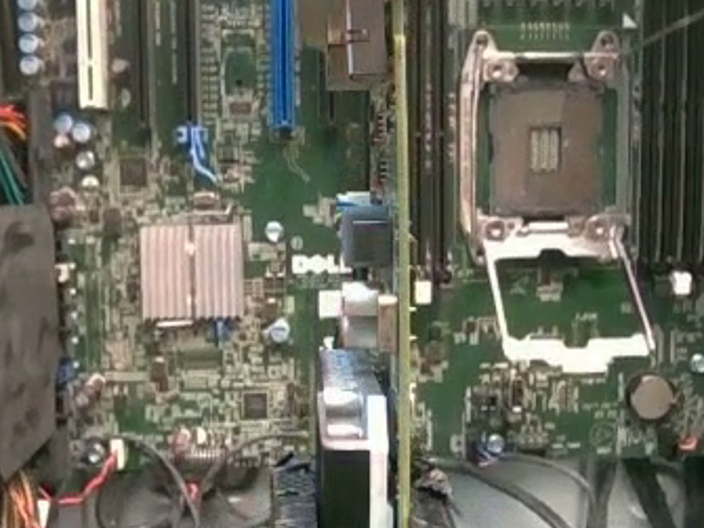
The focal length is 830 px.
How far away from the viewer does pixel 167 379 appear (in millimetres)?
372

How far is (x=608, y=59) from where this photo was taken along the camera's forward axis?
36.7 cm

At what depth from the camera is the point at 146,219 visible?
363 mm

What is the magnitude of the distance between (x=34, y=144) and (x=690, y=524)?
13.93 inches

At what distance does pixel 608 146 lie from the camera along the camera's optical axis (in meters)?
0.374

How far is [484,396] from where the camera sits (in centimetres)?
37.8

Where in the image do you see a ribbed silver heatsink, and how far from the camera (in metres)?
(190, 270), 0.362 metres

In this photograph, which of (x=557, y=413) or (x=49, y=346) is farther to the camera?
(x=557, y=413)

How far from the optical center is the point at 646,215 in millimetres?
377

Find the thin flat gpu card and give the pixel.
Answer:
[356, 463]

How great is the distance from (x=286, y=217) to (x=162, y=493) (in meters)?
0.138

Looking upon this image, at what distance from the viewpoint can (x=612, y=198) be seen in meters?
0.377

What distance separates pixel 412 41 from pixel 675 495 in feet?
0.830

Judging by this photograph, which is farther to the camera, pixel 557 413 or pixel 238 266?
pixel 557 413

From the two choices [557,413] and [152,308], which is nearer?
[152,308]

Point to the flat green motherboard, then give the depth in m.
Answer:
[236, 179], 0.363 m

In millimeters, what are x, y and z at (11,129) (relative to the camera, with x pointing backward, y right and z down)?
(-325, -137, -54)

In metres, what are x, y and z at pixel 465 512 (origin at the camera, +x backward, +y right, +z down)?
(-0.394, 0.053, 0.117)

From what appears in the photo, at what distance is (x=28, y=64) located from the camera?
13.53 inches

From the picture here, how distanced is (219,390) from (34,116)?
14.3 centimetres
